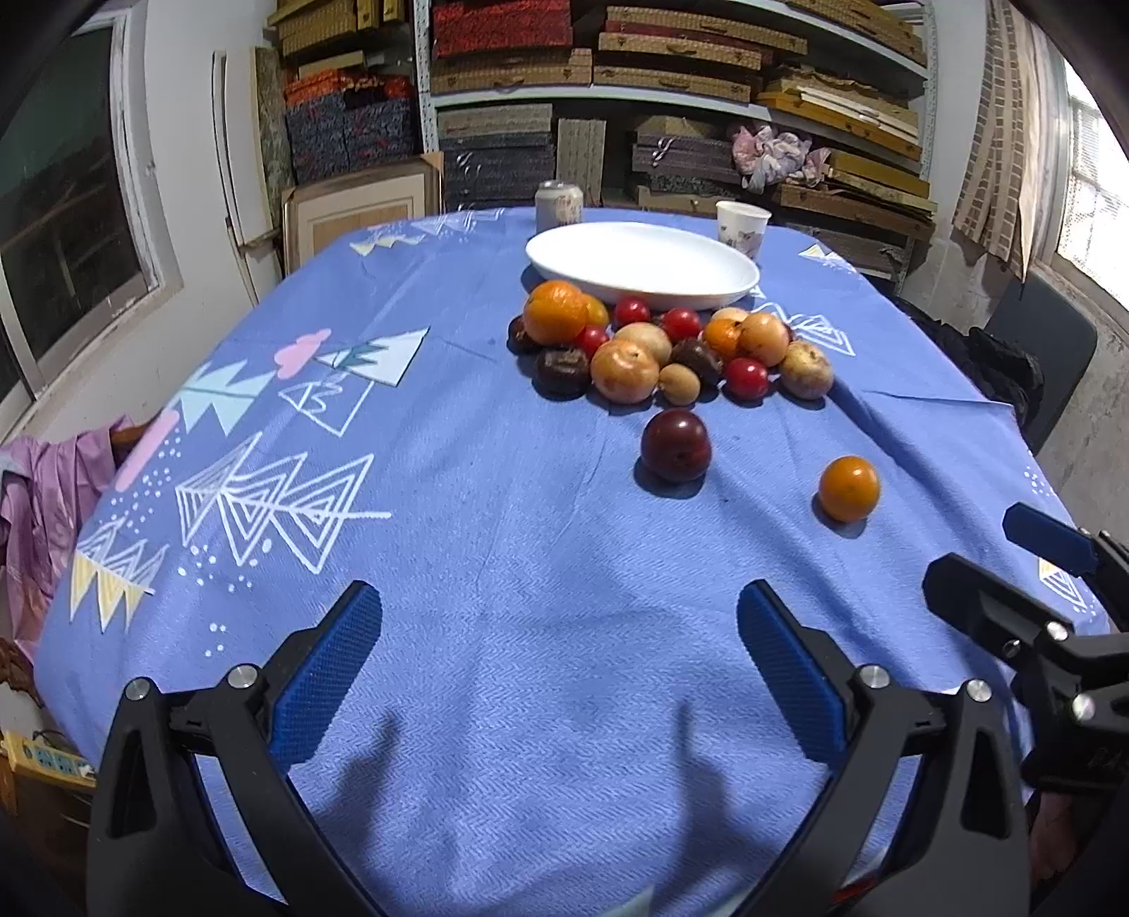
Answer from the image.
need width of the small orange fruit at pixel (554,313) 4.7 centimetres
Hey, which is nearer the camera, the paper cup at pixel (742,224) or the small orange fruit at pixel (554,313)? the small orange fruit
